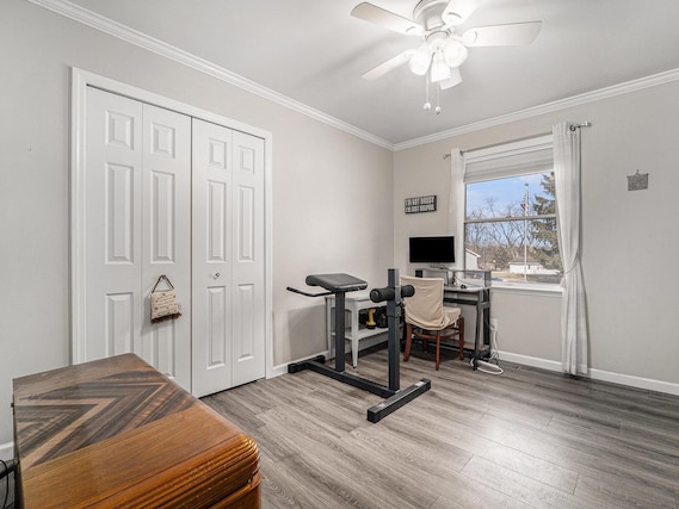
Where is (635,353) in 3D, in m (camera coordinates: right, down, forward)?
(2.65, 0.89, 2.89)

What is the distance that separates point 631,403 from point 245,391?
3157 millimetres

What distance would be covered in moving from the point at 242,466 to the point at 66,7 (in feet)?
9.55

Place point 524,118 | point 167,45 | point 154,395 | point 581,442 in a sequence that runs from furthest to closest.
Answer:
point 524,118 → point 167,45 → point 581,442 → point 154,395

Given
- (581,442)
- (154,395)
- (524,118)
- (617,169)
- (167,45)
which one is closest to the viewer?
(154,395)

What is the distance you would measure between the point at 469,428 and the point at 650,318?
2029 mm

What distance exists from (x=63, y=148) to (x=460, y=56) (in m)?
2.56

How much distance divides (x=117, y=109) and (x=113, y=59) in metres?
0.34

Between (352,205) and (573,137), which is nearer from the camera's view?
(573,137)

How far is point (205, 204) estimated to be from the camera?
9.06 feet

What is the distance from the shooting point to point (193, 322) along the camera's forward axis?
2698 mm

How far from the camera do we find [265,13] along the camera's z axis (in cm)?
216

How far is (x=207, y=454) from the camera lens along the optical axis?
1.53 ft

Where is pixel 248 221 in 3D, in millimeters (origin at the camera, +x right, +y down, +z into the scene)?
(-823, -305, 3040)

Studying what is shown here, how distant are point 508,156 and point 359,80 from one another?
193 cm

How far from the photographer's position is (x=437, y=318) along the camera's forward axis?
3333 millimetres

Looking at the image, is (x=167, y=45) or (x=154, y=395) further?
(x=167, y=45)

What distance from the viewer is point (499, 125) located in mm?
3706

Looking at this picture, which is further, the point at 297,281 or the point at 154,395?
the point at 297,281

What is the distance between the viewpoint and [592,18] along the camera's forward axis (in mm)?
2120

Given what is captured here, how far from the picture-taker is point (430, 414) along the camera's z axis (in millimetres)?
2449

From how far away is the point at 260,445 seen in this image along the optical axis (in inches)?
81.9

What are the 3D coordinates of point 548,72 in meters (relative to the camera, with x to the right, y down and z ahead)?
(1.77, -1.55, 2.75)
